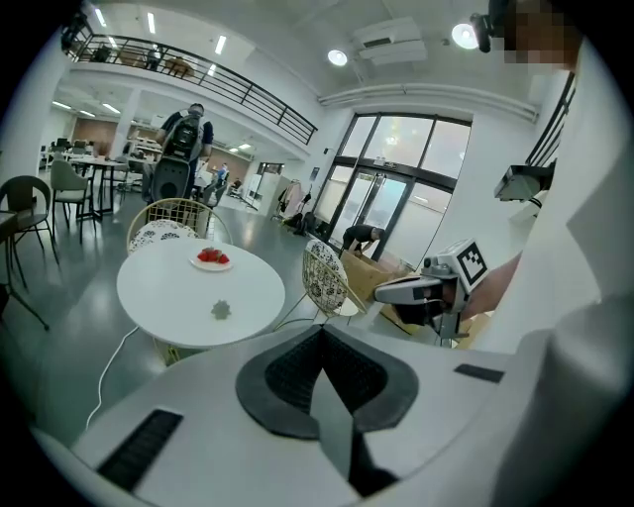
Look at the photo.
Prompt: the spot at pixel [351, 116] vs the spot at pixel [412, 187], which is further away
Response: The spot at pixel [351, 116]

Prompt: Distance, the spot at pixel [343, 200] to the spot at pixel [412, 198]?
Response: 1.87 metres

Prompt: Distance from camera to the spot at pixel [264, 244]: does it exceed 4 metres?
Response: No

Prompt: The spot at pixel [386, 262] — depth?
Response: 3.39 metres

